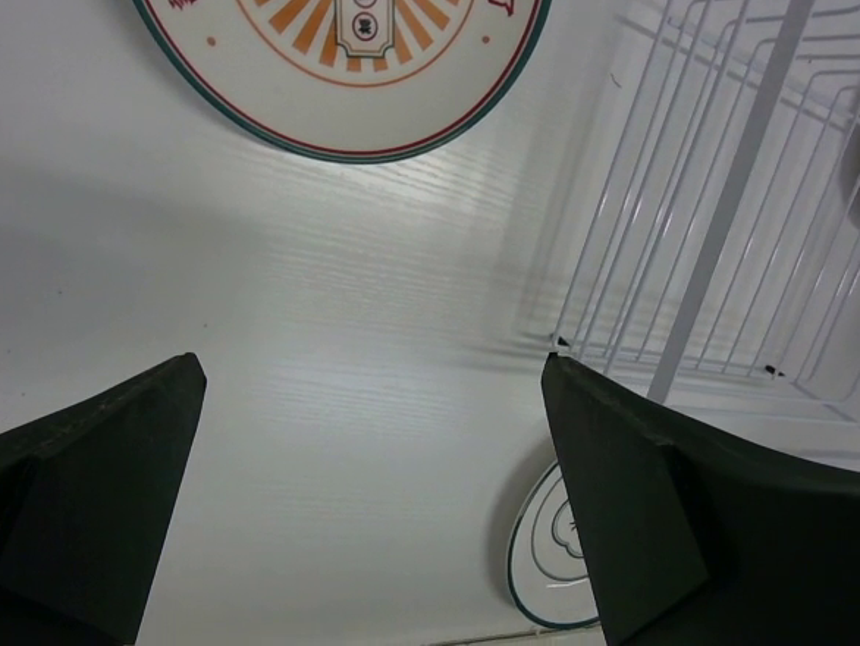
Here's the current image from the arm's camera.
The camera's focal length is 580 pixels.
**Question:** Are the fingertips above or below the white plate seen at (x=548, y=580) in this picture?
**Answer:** above

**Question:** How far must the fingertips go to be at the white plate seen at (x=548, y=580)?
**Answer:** 371 millimeters

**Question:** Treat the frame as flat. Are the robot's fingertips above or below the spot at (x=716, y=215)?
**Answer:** below

